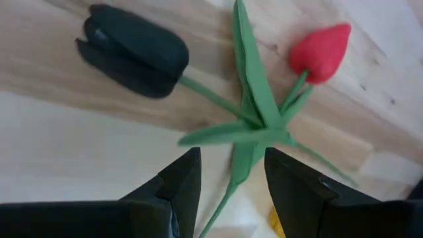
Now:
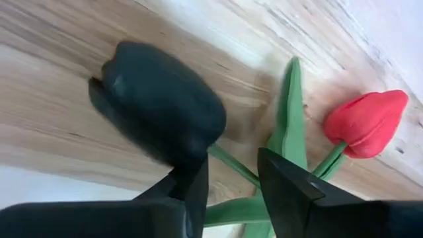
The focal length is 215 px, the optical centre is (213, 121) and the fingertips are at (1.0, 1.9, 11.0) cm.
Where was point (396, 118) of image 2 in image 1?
[344, 46]
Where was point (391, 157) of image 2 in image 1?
[356, 94]
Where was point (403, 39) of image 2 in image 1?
out of view
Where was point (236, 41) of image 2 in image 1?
out of view
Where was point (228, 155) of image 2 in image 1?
[206, 87]
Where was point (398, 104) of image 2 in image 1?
[345, 33]
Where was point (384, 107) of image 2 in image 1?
[334, 38]
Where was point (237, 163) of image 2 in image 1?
[215, 94]
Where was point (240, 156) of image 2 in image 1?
[217, 89]
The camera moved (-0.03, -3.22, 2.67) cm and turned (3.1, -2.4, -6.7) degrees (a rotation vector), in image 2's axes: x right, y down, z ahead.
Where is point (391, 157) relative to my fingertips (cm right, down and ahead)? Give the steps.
In image 1: (356, 94)
Lens distortion: small
Corrected for the turn = (356, 94) rotated by (-3.1, 2.4, 6.7) degrees = (370, 123)
Shift in y = 123 − 157 = -34 px
Pixels from centre = 123 − 121 = 2 px
Depth = (focal length × move down − pixels from centre × move ahead) / shift = (215 × (-3.22) − 2 × 2.67) / (-34) = (-692.3 − 5.34) / (-34) = -697.64 / (-34) = 20.5 cm
Right of the camera ≈ 17.2 cm
Down from the camera ≈ 3.5 cm
Offset = (right, down, depth) − fingertips = (17.2, 3.5, 20.5) − (1.0, 1.9, 11.0) = (16.2, 1.6, 9.5) cm
Between the fingers? no
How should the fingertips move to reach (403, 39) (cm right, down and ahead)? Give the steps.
In image 1: out of view, so can't triangulate
Depth by eye ≈ 13.3 cm
Right of the camera = (x − centre x) × depth / focal length = (403 − 213) × 13.3 / 215 = 11.8 cm
Down from the camera = (y − centre y) × depth / focal length = (39 − 121) × 13.3 / 215 = -5.1 cm
Offset = (right, down, depth) − fingertips = (11.8, -5.1, 13.3) − (1.0, 1.9, 11.0) = (10.8, -7.0, 2.3) cm
Between the fingers? no
